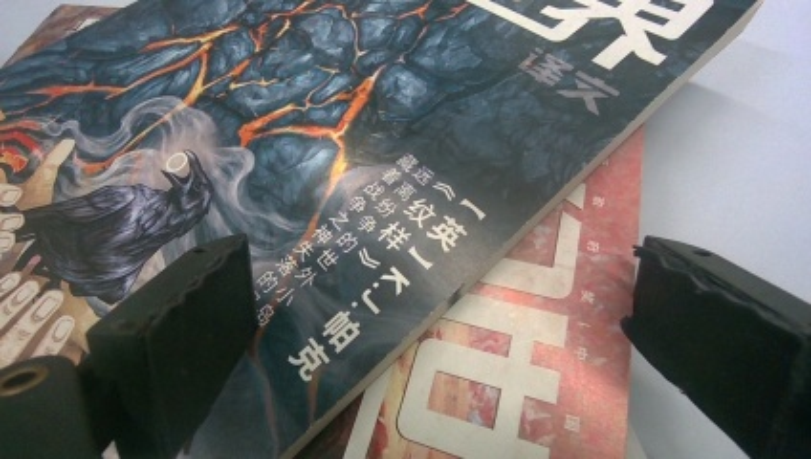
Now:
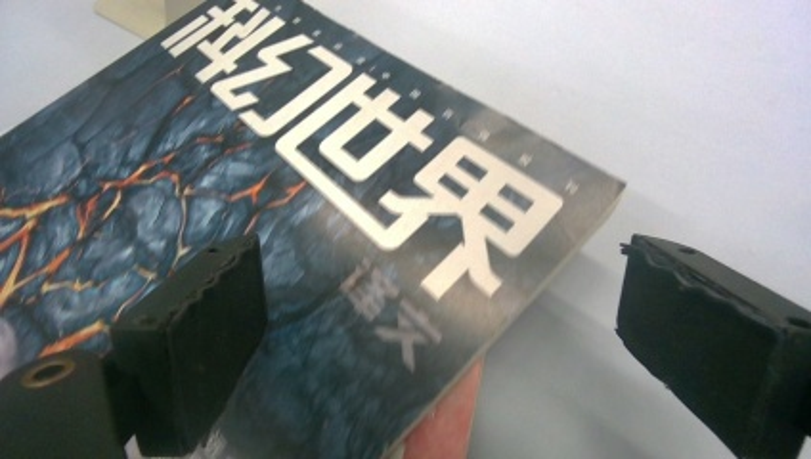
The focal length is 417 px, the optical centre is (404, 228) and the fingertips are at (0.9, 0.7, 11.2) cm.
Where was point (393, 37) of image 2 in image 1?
out of view
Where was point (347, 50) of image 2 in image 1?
out of view
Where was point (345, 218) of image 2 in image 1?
[511, 24]
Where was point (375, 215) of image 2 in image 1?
[539, 21]
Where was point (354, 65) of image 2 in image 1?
out of view
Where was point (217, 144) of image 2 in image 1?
out of view
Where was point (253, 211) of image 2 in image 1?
[422, 24]
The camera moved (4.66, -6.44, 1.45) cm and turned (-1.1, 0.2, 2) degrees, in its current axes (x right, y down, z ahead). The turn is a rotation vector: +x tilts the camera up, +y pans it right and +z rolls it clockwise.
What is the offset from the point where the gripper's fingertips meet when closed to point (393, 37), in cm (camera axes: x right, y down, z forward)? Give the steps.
In image 1: out of view, so can't triangulate
Estimated depth ~ 19.4 cm
Right of the camera = (x - centre x) * depth / focal length = (393 - 404) * 19.4 / 417 = -0.5 cm
Down from the camera = (y - centre y) * depth / focal length = (37 - 228) * 19.4 / 417 = -8.9 cm
From the fingertips = (right, down, depth) - fingertips = (-0.5, -8.9, 19.4) - (0.9, 0.7, 11.2) = (-1.4, -9.6, 8.2) cm
Between the fingers? no
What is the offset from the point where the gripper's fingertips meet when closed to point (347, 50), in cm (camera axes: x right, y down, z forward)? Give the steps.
In image 1: out of view, so can't triangulate
Estimated depth ~ 16.1 cm
Right of the camera = (x - centre x) * depth / focal length = (347 - 404) * 16.1 / 417 = -2.2 cm
Down from the camera = (y - centre y) * depth / focal length = (50 - 228) * 16.1 / 417 = -6.9 cm
From the fingertips = (right, down, depth) - fingertips = (-2.2, -6.9, 16.1) - (0.9, 0.7, 11.2) = (-3.1, -7.6, 4.9) cm
Between the fingers? no
